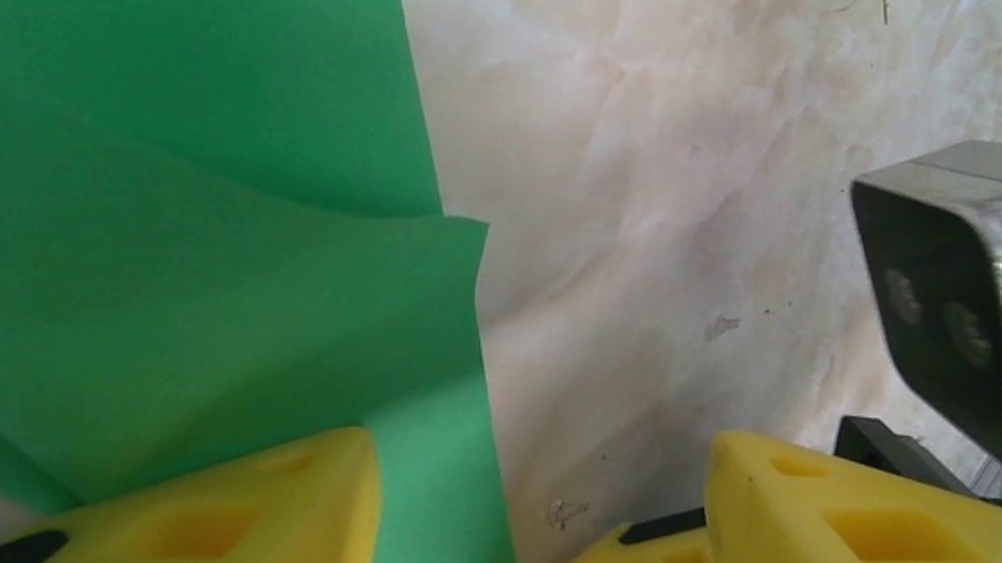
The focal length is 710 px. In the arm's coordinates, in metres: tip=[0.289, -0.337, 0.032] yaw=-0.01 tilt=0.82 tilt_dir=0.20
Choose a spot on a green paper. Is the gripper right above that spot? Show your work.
Green paper: pixel (180, 320)
Going straight down, the gripper lands at: (456, 409)
Error right in the image ~ -0.035 m
Error up in the image ~ 0.028 m
Image right, in the arm's axes = (cos(yaw), sin(yaw)) = (cos(-0.01), sin(-0.01)) = (1.000, -0.010)
Image up, in the arm's axes = (-sin(yaw), cos(yaw)) = (0.010, 1.000)
Move = error right * image right + error up * image up = -0.035 * (1.000, -0.010) + 0.028 * (0.010, 1.000) = (-0.035, 0.028) m
New position = tip + move = (0.289, -0.337) + (-0.035, 0.028) = (0.254, -0.309) m
Length of the move = sqrt((-0.035)**2 + 0.028**2) = 0.045 m
Lined up (within 0.02 m)? 0.045 >= 0.02, so no
